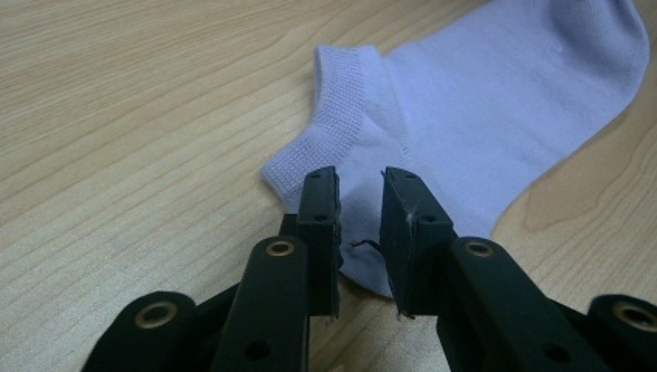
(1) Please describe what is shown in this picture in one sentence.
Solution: A pale lavender sock lies on a light wood-grain surface, with the two dark fingers of a gripper positioned over part of it.
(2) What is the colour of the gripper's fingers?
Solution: Black
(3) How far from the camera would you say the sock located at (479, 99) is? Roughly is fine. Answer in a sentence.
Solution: The depth is 14 cm.
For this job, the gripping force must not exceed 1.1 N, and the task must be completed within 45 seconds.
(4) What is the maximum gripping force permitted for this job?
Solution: 1.1 N
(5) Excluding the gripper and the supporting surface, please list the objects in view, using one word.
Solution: Sock
